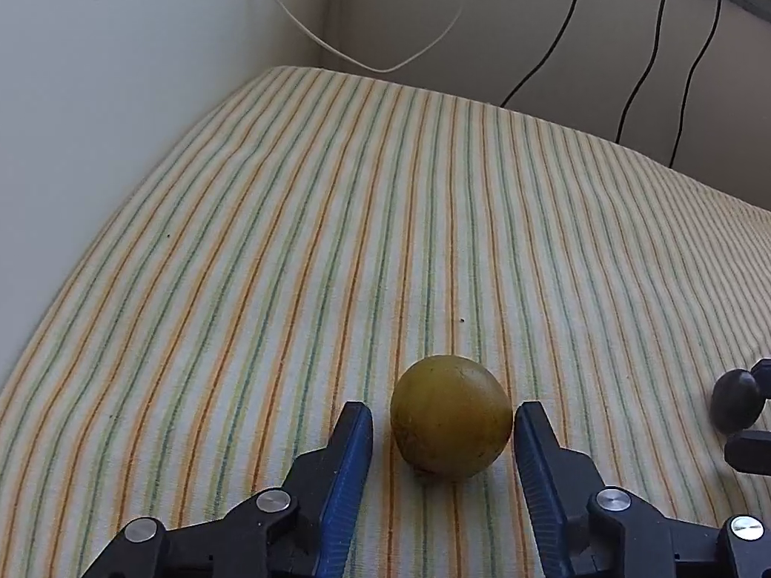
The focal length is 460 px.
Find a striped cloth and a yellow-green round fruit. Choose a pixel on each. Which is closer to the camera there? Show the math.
Striped cloth: at (305, 219), depth: about 17.6 cm
Yellow-green round fruit: at (451, 426), depth: about 10.9 cm
Compare the depths: 10.9 < 17.6
Answer: yellow-green round fruit
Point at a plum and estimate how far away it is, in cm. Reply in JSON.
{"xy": [735, 398], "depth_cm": 15.2}
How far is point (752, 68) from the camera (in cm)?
36.5
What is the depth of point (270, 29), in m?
0.262
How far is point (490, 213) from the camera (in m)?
0.207
